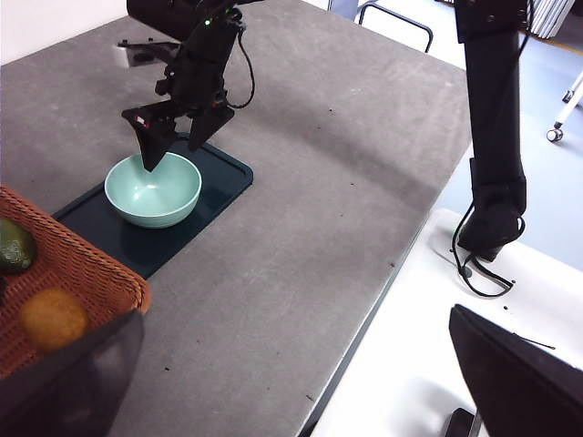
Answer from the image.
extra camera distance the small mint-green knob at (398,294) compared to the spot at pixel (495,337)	Not in view.
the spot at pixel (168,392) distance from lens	44 centimeters.
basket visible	Yes.
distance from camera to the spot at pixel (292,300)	53 centimeters.
